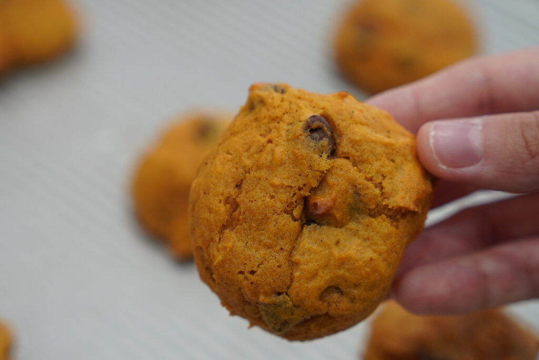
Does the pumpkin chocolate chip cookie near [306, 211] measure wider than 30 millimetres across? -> yes
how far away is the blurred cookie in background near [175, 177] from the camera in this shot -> 331 millimetres
